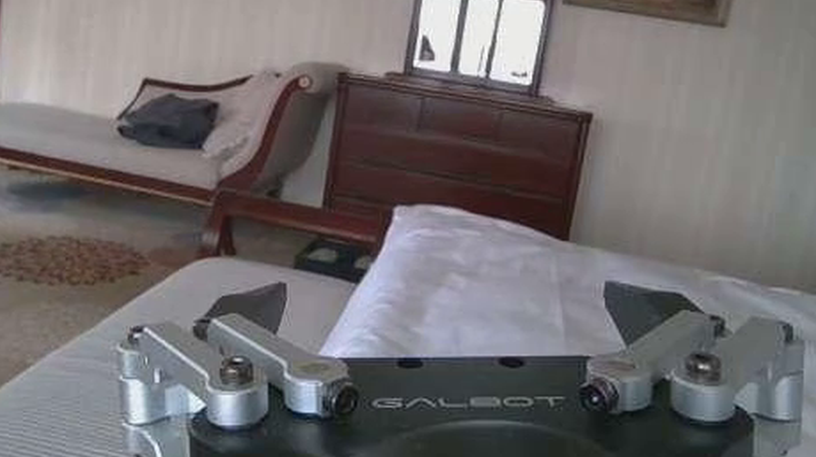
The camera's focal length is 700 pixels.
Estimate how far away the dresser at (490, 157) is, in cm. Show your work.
Physical size ≈ 114.5 cm
Opposite edges: (331, 138), (581, 169)
Apparent size = sqrt((581 - 331)^2 + (169 - 138)^2) = 252 px
Depth = focal length * physical size / apparent size = 700 * 114.5 / 252 = 318.1 cm
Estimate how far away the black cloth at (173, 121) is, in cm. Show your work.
Physical size ≈ 43.2 cm
Opposite edges: (123, 113), (211, 128)
Apparent size = sqrt((211 - 123)^2 + (128 - 113)^2) = 89 px
Depth = focal length * physical size / apparent size = 700 * 43.2 / 89 = 339.8 cm
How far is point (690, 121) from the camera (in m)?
3.501
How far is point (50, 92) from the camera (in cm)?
388.8
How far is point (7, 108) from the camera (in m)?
3.523
